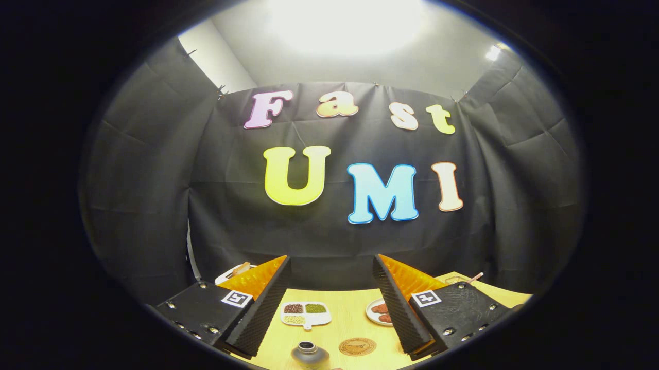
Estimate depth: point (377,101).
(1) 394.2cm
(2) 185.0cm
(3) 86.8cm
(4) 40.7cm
3
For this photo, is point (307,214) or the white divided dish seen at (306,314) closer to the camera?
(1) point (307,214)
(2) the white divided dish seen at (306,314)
2
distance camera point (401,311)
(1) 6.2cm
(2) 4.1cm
1
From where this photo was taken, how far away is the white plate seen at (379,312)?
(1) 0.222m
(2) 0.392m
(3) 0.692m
2
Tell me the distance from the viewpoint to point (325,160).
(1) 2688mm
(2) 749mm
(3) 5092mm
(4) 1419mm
2
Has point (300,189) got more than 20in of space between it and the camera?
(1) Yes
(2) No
1
